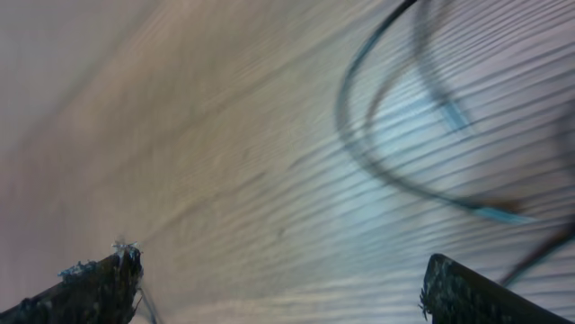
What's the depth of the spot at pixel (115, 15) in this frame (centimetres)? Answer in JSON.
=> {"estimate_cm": 36.2}
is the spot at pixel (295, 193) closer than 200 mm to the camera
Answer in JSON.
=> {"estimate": false}
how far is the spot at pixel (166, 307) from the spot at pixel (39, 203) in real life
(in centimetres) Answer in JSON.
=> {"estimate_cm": 39.4}
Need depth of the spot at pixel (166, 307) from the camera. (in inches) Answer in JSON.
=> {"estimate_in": 15.3}
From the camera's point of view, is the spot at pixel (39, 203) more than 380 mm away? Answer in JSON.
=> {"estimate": true}
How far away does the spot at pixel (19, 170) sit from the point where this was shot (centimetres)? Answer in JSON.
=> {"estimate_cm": 62.1}
